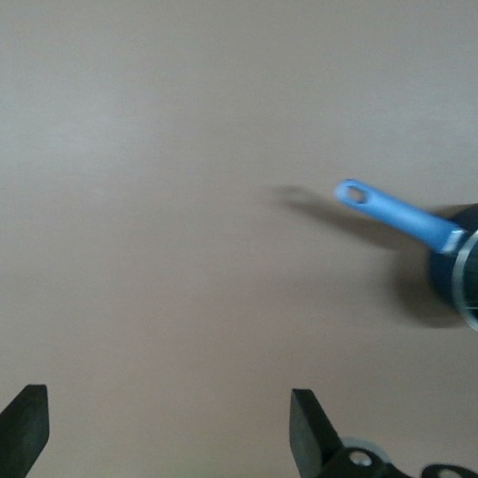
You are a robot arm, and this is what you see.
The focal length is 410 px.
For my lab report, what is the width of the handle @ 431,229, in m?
0.030 meters

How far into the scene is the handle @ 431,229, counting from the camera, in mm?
478 millimeters

